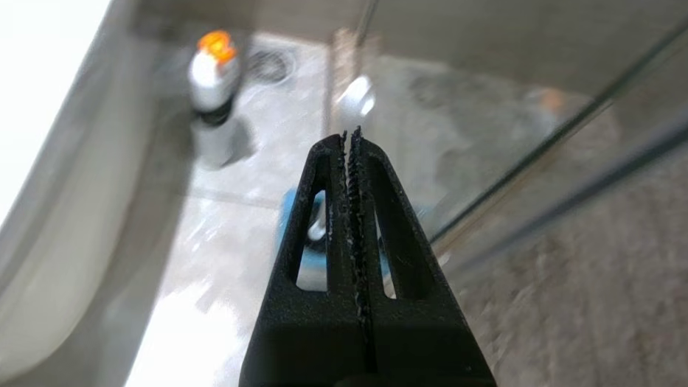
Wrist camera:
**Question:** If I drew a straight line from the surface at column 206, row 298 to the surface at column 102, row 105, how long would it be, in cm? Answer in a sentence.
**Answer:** The vector from the surface at column 206, row 298 to the surface at column 102, row 105 has a length of 35.1 cm.

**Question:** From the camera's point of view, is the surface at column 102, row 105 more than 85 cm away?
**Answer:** nope

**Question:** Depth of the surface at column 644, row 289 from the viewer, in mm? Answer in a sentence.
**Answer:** Measured from the camera, the surface at column 644, row 289 is 873 mm away.

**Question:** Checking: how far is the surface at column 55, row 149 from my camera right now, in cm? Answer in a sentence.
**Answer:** The surface at column 55, row 149 appears at a camera distance of 36.4 cm.

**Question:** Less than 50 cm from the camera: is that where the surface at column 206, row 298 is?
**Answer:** nope

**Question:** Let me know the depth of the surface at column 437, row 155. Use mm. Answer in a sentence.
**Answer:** The surface at column 437, row 155 is at a depth of 881 mm.

